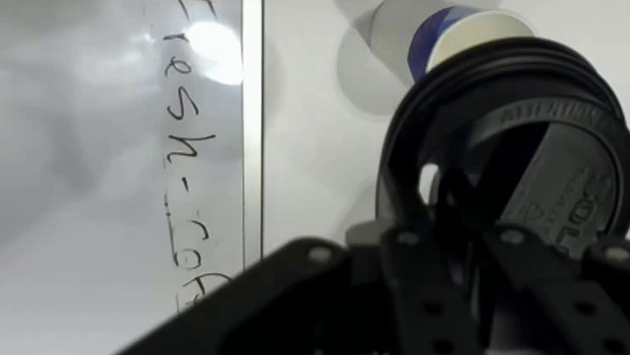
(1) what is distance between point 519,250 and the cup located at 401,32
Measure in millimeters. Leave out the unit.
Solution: 253
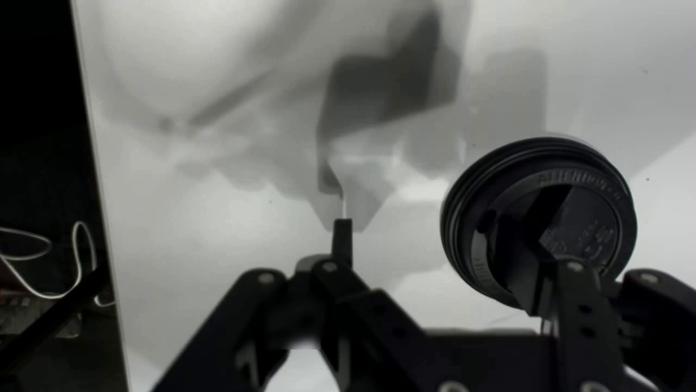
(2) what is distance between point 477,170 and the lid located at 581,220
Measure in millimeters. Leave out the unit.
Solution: 42
